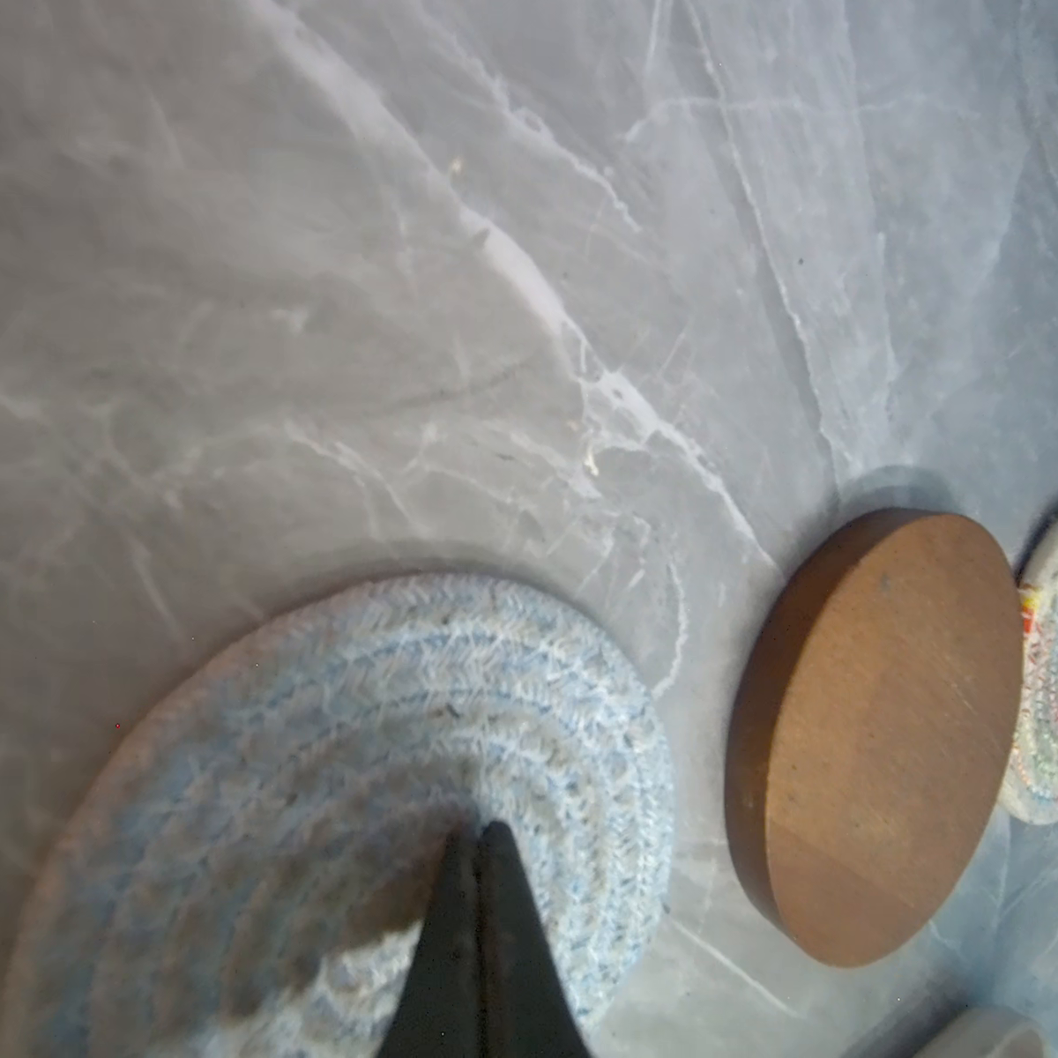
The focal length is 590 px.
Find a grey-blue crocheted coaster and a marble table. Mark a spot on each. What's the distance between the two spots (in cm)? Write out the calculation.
Grey-blue crocheted coaster: pixel (298, 733), depth ≈ 8.3 cm
Marble table: pixel (115, 320), depth ≈ 7.2 cm
Difference across the image ≈ 5.4 cm
Depth difference = 8.3 - 7.2 = 1.1 cm
Distance = √(difference across the image² + depth difference²) = √(5.4² + 1.1²) = 5.5 cm
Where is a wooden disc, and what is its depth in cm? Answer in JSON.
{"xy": [874, 733], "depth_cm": 13.9}
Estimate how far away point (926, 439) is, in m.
0.155
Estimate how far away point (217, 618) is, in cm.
8.2
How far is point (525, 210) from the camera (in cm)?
9.5
